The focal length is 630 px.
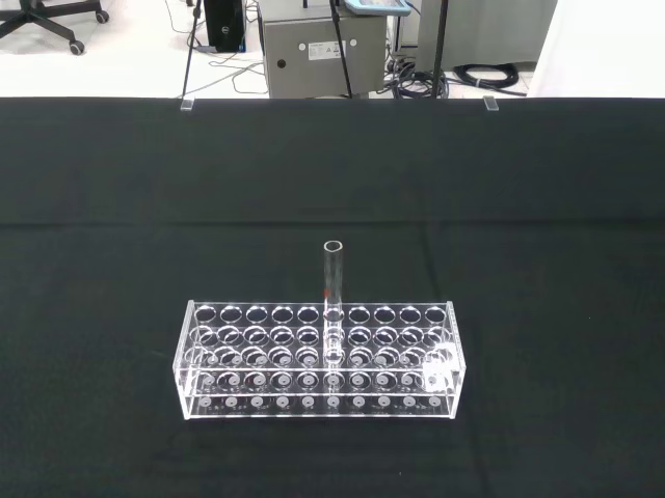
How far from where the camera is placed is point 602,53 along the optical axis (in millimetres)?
1556

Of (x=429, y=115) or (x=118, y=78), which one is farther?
(x=118, y=78)

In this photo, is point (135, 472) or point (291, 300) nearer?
point (135, 472)

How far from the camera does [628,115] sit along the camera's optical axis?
1.037 meters

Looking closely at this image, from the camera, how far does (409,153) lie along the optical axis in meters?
0.940

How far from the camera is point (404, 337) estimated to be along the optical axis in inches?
24.61

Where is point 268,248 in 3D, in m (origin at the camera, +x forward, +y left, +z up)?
(0.768, 0.081, 0.002)

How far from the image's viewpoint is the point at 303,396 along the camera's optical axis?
1.964 feet

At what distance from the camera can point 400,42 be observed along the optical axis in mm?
2475

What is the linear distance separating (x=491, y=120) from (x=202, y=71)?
1791 millimetres

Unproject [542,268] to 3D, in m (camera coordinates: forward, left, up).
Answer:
(0.751, -0.245, -0.022)

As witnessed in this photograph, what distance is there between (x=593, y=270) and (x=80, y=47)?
249.9 centimetres

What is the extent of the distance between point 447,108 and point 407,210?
0.293 meters

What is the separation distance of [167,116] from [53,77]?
70.08 inches

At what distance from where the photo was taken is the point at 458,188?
34.37 inches

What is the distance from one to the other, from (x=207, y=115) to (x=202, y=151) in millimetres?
109

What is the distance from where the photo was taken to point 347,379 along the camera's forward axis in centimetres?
60.2

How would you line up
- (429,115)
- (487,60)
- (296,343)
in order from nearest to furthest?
(296,343) < (429,115) < (487,60)

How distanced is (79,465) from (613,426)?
1.561ft

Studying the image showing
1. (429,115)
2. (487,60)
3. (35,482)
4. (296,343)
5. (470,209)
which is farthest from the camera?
(487,60)

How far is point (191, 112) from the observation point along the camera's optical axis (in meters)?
1.018

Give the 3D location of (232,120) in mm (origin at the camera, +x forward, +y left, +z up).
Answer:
(1000, 162, 204)

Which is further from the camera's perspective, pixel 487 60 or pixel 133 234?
pixel 487 60
